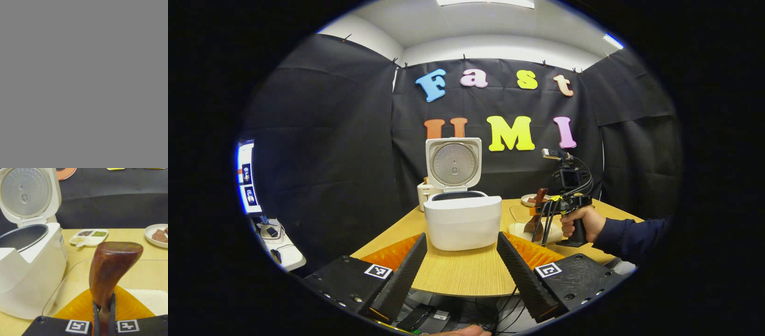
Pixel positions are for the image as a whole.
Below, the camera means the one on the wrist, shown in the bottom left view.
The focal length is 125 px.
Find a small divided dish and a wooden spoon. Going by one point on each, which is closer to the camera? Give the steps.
Small divided dish: pixel (89, 237), depth ≈ 54.9 cm
Wooden spoon: pixel (111, 266), depth ≈ 7.9 cm
Compare the depths: 7.9 < 54.9
Answer: wooden spoon
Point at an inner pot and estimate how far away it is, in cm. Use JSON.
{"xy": [18, 237], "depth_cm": 31.1}
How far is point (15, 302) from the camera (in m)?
0.12
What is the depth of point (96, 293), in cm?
9.4
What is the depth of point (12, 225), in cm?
74.0
